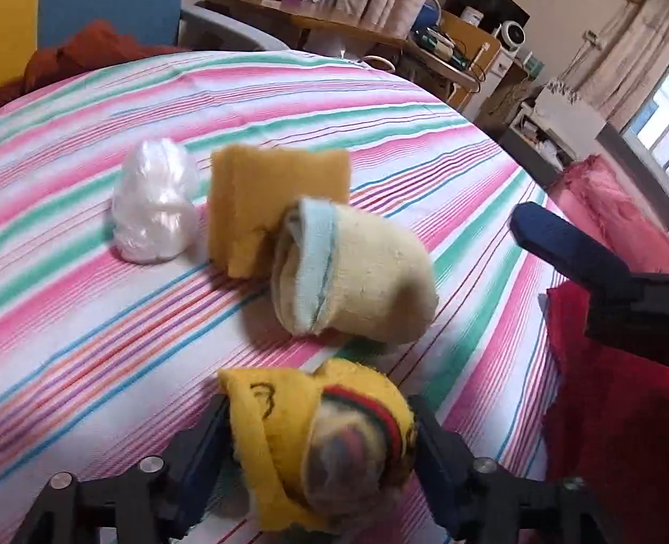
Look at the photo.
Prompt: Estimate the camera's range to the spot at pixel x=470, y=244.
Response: The range from the camera to the spot at pixel x=470, y=244 is 10.1 inches.

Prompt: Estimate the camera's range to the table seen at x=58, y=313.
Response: The range from the camera to the table seen at x=58, y=313 is 4.4 inches.

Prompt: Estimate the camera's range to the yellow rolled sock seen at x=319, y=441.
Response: The range from the camera to the yellow rolled sock seen at x=319, y=441 is 3.3 inches.

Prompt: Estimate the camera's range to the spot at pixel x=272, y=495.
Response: The range from the camera to the spot at pixel x=272, y=495 is 3.0 inches.

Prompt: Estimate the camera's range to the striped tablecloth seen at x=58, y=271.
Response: The range from the camera to the striped tablecloth seen at x=58, y=271 is 4.9 inches.

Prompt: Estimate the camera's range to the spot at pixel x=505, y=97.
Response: The range from the camera to the spot at pixel x=505, y=97 is 79.6 inches.

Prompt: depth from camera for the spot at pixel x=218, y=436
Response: Looking through the camera, the spot at pixel x=218, y=436 is about 3.4 inches away.

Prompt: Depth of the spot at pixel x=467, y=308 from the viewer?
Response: The distance between the camera and the spot at pixel x=467, y=308 comes out to 8.1 inches.

